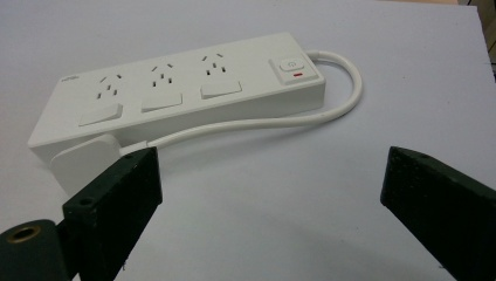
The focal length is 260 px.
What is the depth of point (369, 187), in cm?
15.3
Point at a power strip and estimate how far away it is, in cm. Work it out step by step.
Position in the image: (247, 79)
Edges: (37, 123), (315, 67)
Size in pixels = √((315 − 37)² + (123 − 67)²) = 284 px
True size ≈ 20.9 cm
Distance = focal length × true size / size in pixels = 260 × 20.9 / 284 = 19.1 cm
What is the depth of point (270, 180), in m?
0.162
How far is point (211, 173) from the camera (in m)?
0.170
